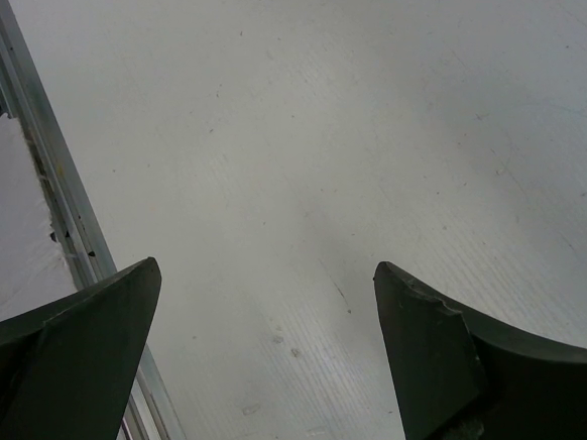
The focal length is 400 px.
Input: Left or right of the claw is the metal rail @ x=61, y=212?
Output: left
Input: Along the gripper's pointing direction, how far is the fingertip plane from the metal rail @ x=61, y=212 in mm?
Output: 167
